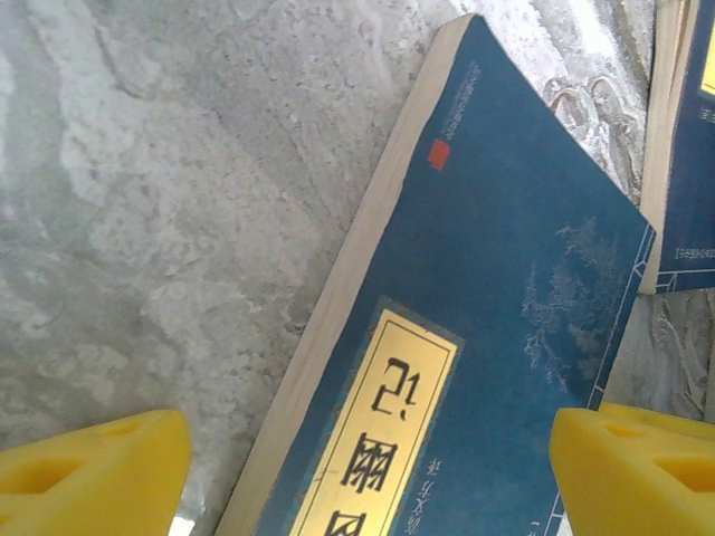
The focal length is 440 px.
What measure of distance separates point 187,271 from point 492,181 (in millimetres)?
81

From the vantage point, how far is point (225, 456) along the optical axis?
0.100 meters

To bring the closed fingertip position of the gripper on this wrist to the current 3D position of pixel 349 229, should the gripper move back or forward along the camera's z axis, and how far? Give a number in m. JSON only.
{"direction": "forward", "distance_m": 0.018}

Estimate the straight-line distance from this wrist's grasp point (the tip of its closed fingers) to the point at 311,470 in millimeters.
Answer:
17

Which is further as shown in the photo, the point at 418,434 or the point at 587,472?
the point at 418,434

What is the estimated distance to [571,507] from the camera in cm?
8.6

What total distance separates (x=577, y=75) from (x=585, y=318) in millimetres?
86

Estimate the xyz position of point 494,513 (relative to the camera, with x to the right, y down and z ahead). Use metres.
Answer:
(0.041, 0.077, 0.136)

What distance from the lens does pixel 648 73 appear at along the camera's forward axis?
0.580 ft

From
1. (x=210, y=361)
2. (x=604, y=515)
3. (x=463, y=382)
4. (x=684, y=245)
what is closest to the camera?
(x=604, y=515)

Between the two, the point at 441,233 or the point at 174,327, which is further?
the point at 441,233

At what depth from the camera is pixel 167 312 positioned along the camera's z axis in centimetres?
9.0

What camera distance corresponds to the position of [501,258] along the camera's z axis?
125 mm

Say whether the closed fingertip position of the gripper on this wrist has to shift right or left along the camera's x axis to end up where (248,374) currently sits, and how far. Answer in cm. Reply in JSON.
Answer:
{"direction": "left", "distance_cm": 2.8}

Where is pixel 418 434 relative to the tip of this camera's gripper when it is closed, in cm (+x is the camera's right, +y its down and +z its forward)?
(1.3, 0.8, 2.1)

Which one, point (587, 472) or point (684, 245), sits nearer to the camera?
point (587, 472)

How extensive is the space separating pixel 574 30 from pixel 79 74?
15.1 centimetres

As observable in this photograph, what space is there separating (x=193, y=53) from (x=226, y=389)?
0.072 meters

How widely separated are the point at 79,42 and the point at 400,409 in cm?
10.2

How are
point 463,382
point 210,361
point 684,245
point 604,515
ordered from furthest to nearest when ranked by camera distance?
point 684,245 → point 463,382 → point 210,361 → point 604,515

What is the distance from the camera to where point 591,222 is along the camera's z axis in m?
0.150

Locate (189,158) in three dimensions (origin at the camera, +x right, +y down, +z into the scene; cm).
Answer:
(-3.6, -2.3, 9.0)

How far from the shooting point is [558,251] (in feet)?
0.461

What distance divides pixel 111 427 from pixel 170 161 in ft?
0.171

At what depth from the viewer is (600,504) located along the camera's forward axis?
0.245 feet

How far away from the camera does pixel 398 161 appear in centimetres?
10.8

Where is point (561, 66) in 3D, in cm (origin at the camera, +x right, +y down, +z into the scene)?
(6.8, -6.9, 14.8)
